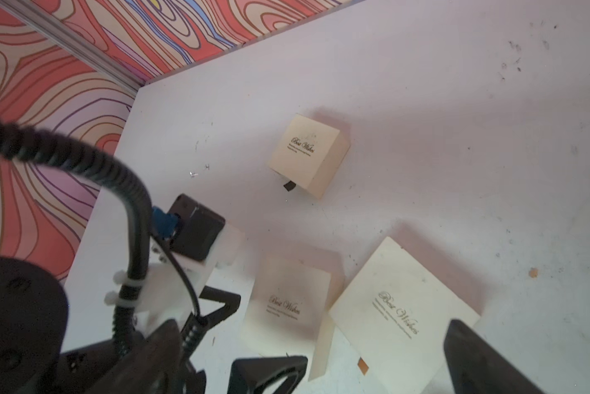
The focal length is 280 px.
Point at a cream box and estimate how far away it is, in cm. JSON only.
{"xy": [287, 326], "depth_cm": 29.5}
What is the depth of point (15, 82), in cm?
59.1
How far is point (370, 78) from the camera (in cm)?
39.7
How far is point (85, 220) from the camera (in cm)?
67.7
